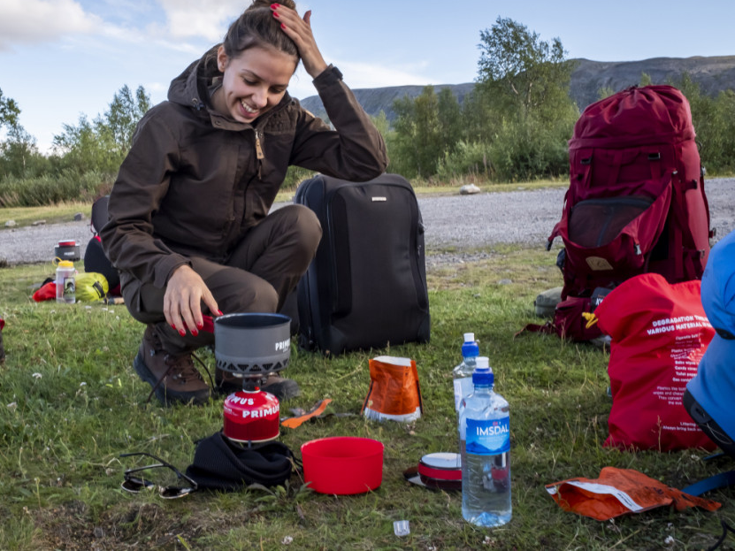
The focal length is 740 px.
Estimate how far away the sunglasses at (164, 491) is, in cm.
227.3
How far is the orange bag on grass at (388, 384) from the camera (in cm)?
281.8
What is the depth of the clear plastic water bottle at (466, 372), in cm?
281.5
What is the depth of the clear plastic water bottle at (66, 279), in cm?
610.9
